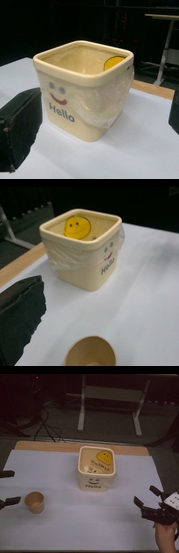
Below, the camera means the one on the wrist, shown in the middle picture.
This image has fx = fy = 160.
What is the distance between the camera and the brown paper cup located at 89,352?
Looks like 277 mm.
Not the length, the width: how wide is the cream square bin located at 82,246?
Approximately 198 mm.
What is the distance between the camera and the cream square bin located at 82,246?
327 mm.
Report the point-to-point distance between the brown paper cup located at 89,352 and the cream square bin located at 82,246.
200 mm
